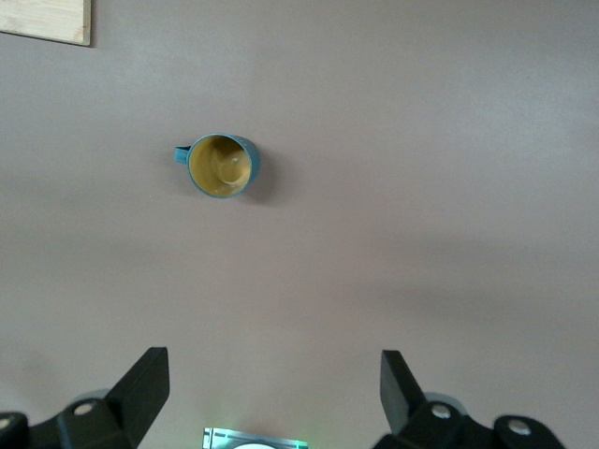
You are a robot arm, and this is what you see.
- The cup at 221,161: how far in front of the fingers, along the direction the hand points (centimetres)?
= 39.6
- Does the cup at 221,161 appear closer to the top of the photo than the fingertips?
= yes
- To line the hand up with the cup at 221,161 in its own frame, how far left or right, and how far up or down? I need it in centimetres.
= left: 10.6, then up: 11.2
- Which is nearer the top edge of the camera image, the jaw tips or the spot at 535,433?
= the jaw tips
